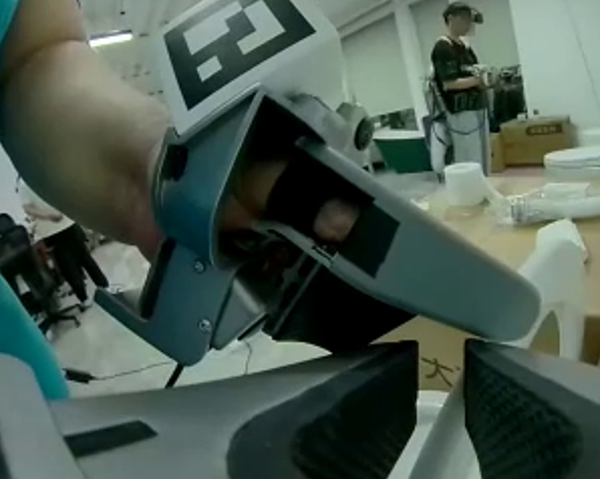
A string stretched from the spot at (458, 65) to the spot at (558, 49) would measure 193 cm.
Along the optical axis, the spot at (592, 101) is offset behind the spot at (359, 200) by 188 cm.
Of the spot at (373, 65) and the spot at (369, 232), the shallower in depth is the spot at (369, 232).
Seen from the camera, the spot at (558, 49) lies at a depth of 210 cm.
